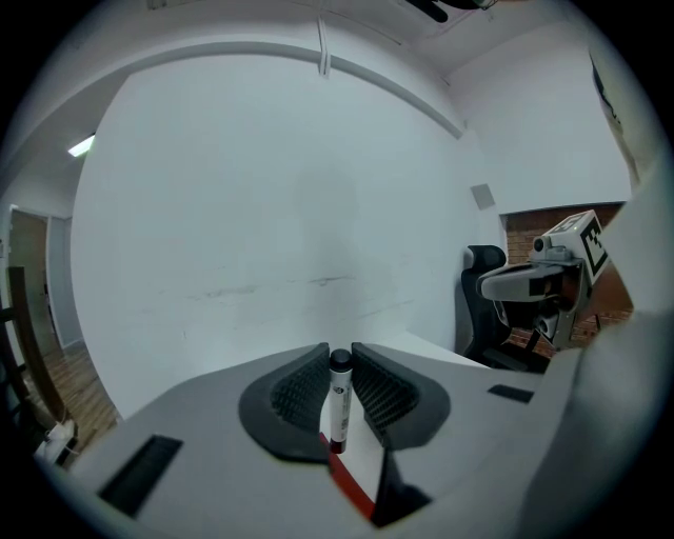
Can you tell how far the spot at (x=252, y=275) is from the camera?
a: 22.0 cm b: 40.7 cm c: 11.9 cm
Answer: b
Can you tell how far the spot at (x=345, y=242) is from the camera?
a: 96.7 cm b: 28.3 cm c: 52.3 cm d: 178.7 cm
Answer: c
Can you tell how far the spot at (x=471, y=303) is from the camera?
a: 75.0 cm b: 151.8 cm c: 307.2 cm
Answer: a
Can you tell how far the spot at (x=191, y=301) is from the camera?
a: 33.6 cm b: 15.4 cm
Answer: a
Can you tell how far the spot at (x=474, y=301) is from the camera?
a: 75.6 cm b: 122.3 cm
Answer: a
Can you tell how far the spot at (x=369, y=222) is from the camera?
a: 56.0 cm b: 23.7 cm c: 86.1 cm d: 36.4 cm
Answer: a
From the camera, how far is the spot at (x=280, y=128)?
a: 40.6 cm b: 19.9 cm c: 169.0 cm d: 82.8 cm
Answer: a
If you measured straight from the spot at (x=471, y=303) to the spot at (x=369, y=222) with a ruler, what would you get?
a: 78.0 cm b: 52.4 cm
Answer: a
